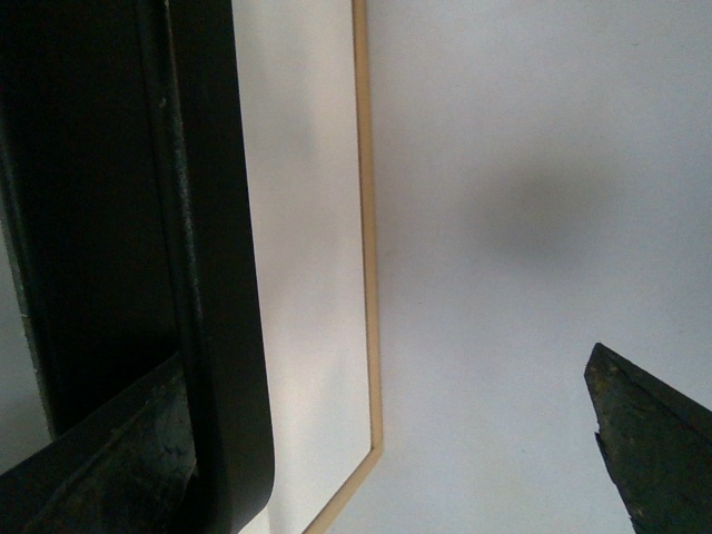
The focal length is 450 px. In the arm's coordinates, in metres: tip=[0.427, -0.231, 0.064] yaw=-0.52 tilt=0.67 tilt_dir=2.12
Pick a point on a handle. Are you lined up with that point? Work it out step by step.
Handle: at (218, 278)
Going straight down, the gripper lands at: (529, 269)
Error right in the image: about -0.017 m
Error up in the image: about 0.021 m, ignoring height (the point only appears below the landing spot because of the viewpoint)
Image right, in the arm's axes = (cos(yaw), sin(yaw)) = (cos(-0.52), sin(-0.52)) = (0.868, -0.497)
Image up, in the arm's axes = (-sin(yaw), cos(yaw)) = (0.497, 0.868)
Move = error right * image right + error up * image up = -0.017 * (0.868, -0.497) + 0.021 * (0.497, 0.868) = (-0.004, 0.027) m
Target = tip + move = (0.427, -0.231) + (-0.004, 0.027) = (0.423, -0.204) m
Length of the move = sqrt((-0.004)^2 + 0.027^2) = 0.027 m
Lined up (within 0.02 m)? 0.027 >= 0.02, so no
